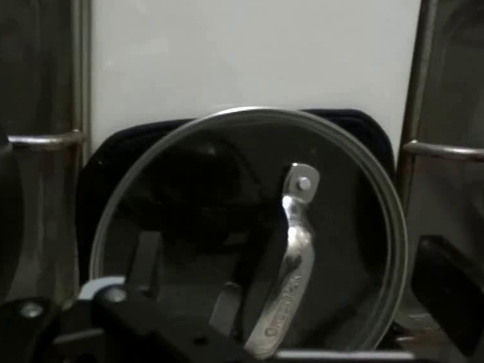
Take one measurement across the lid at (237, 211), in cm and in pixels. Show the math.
True size ≈ 16.7 cm
Edge pixels: (134, 163), (401, 288)
Size in the image = √((401 − 134)² + (288 − 163)²) = 295 px
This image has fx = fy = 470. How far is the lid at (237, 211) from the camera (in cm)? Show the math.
Depth = focal length × true size ÷ size in the image = 470 × 16.7 ÷ 295 = 26.6 cm
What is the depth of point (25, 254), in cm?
25.1
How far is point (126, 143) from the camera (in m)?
0.233
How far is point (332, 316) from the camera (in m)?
0.270
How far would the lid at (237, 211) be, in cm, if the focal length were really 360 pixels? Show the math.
Depth = focal length × true size ÷ size in the image = 360 × 16.7 ÷ 295 = 20.4 cm
